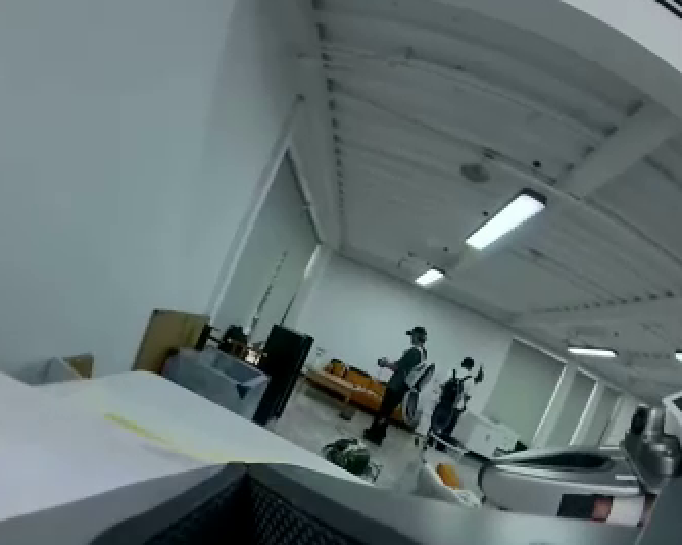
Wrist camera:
1. Is the spot at 458,156 in excess of 130 cm from the lens? (yes/no)
Yes
2. What's the distance to the spot at 195,68 from the camera position? No need to be exact.
105 cm
3. Can you tell how much farther the camera is from the spot at 374,284 than from the spot at 111,58? No need to be exact.
439 cm
4. what is distance of the spot at 415,217 to the camera
No need to be exact.
393 cm
5. How far away from the viewer does the spot at 278,397 sit? No need to be exact.
308 cm
6. what depth is the spot at 280,405 at
No need to be exact.
322 cm
